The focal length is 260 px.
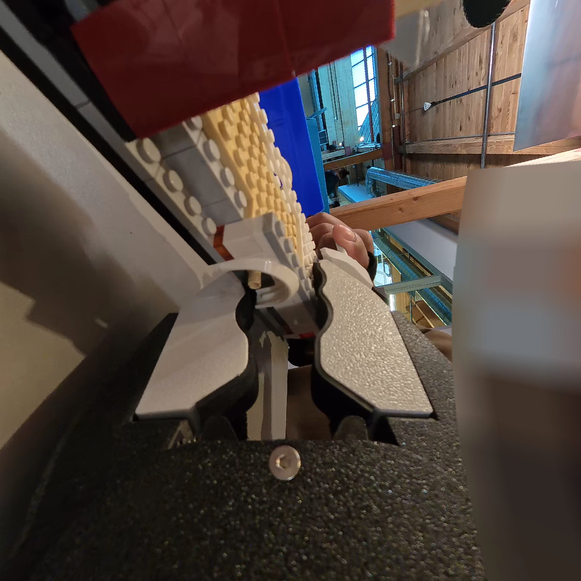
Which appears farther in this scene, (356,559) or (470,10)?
(470,10)

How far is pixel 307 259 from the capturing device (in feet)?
0.391

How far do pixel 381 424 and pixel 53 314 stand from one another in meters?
0.096

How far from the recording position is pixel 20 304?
2.69 inches

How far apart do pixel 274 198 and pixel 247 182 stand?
0.022 m

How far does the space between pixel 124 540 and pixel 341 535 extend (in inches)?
1.33

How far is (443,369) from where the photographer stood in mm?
74

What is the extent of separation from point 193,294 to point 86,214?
7.6 centimetres

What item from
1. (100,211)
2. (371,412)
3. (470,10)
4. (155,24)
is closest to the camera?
(155,24)

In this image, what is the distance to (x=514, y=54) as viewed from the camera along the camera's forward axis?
9.085ft

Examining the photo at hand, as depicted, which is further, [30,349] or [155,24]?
[30,349]

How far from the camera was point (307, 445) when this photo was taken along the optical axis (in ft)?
0.175

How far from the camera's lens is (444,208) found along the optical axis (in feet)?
5.729

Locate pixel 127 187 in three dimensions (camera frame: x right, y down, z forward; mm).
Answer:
(-76, -49, 120)

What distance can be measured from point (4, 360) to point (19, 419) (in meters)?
0.015

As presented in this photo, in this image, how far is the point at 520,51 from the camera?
2.699 m

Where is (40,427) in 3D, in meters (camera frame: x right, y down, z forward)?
(-0.065, 0.035, 0.068)

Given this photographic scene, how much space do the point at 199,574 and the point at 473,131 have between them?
16.312 ft

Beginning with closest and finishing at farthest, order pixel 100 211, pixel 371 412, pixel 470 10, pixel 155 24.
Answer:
pixel 155 24, pixel 371 412, pixel 100 211, pixel 470 10

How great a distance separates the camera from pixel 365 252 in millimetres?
221

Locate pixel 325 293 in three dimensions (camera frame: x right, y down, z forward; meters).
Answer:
(0.014, 0.001, 0.103)

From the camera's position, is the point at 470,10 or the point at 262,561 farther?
the point at 470,10

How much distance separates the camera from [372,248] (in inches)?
10.44
